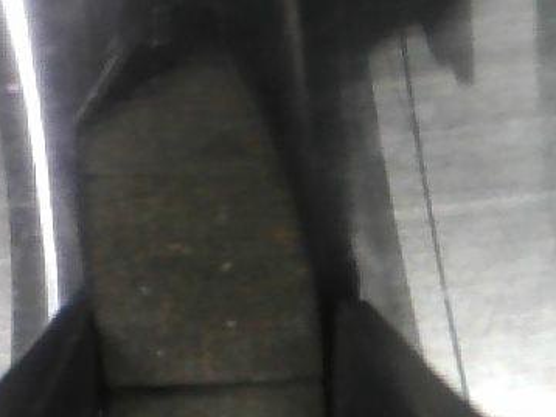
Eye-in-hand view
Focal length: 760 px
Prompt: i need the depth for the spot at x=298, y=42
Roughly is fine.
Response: The depth is 0.12 m.

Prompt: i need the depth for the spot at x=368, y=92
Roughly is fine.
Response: The depth is 0.12 m.

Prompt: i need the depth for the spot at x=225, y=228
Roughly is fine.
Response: The depth is 0.11 m.

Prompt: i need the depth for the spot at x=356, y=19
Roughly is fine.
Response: The depth is 0.12 m.

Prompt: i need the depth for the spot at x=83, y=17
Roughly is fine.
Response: The depth is 0.11 m.

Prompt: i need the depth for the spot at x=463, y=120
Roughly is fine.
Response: The depth is 0.13 m.

